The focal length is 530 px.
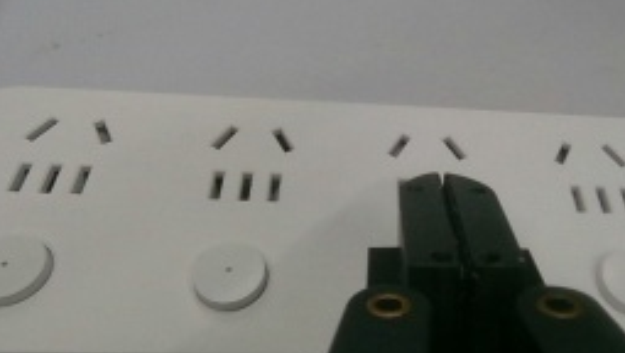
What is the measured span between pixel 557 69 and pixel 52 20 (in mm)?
185

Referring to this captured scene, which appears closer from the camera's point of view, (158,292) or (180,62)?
(158,292)

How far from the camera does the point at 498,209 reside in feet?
0.287

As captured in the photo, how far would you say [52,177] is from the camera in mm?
127

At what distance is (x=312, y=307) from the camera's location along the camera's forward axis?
0.341ft

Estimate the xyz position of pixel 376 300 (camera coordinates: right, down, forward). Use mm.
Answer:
(9, 17, 72)

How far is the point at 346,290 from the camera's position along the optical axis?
0.106m

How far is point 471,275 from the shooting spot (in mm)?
74

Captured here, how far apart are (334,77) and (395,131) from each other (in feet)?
0.203

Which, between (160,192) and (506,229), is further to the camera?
(160,192)

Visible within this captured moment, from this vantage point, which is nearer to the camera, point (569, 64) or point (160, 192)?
point (160, 192)

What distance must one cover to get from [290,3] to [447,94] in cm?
7.4

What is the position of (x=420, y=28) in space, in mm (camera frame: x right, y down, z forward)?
(42, -58, 205)

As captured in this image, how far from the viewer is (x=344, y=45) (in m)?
0.198

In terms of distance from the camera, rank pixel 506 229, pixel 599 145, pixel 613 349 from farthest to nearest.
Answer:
1. pixel 599 145
2. pixel 506 229
3. pixel 613 349

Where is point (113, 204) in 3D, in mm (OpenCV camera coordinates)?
(-41, 6, 120)

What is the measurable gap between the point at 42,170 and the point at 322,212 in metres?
0.062

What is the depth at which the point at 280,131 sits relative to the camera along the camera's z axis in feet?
0.434

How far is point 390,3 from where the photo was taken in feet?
0.701

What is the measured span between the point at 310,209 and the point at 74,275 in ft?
0.156

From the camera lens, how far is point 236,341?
10.0 centimetres

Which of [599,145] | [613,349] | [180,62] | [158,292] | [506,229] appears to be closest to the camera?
[613,349]
